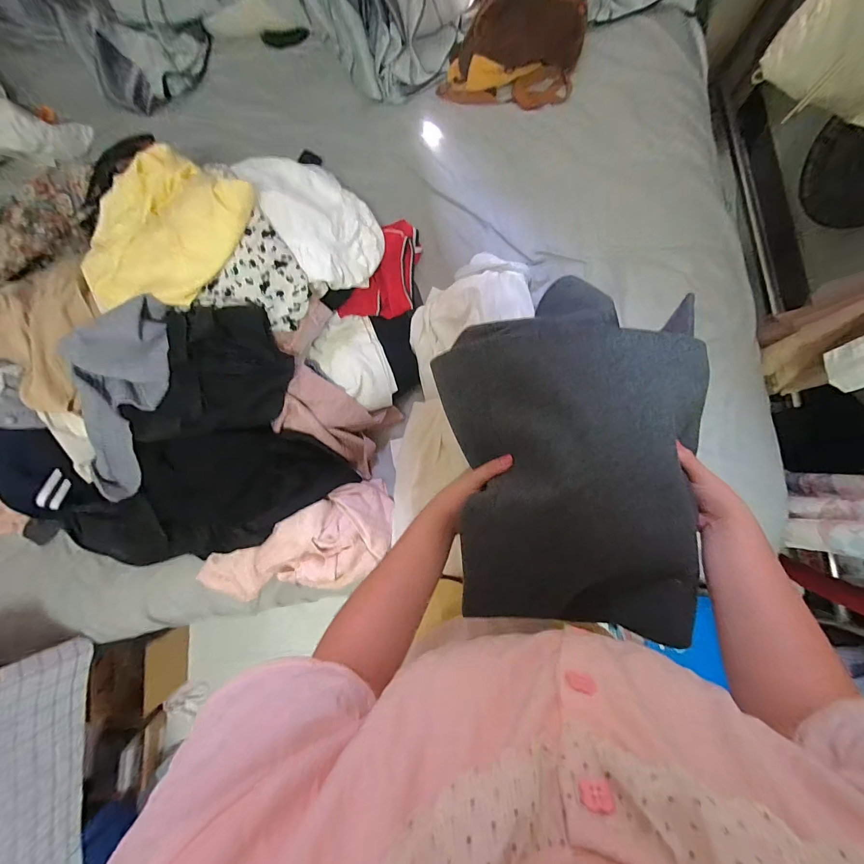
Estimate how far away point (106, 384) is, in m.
0.59
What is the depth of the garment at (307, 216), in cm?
74.2
